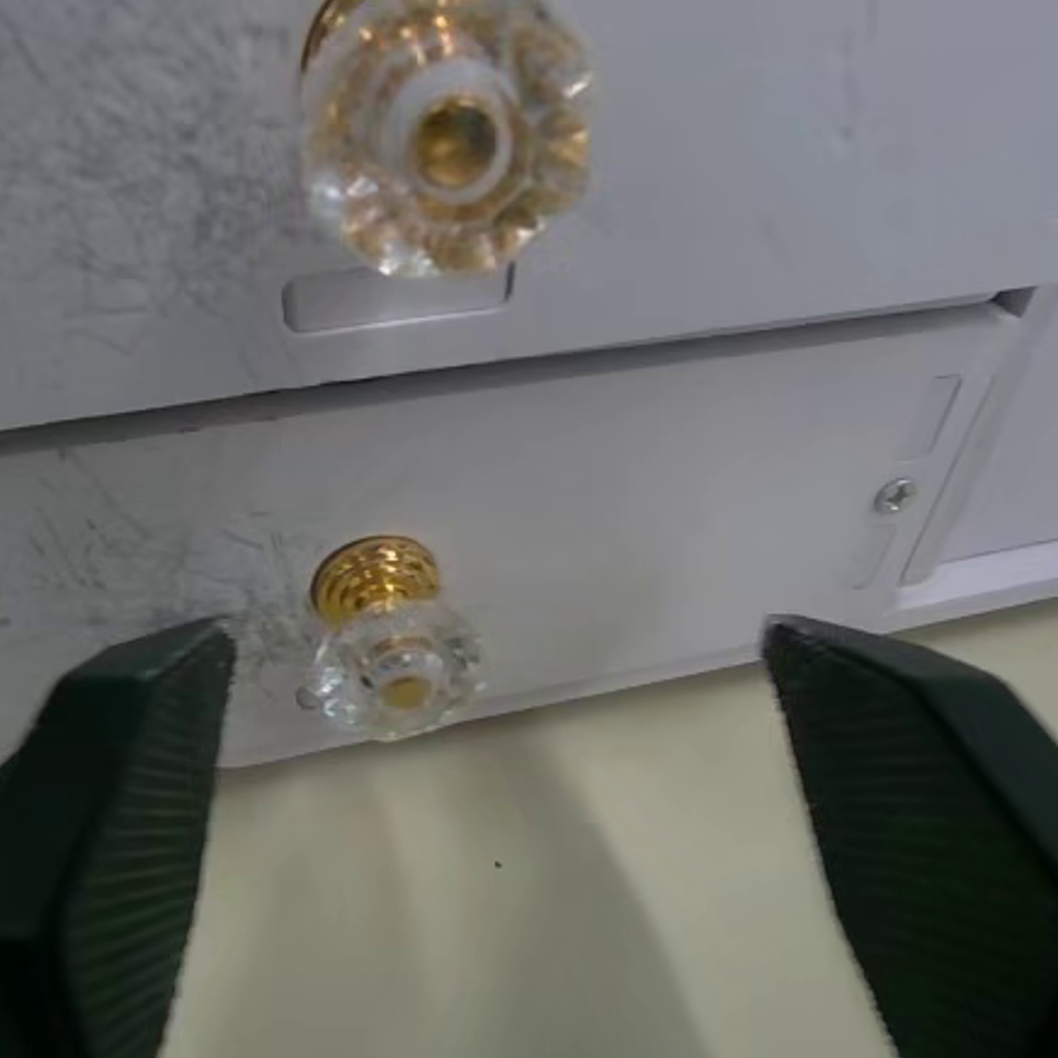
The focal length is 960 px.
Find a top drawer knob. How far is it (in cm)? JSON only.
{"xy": [447, 88], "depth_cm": 6.1}
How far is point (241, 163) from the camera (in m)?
0.072
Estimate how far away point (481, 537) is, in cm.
10.5
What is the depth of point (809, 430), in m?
0.105
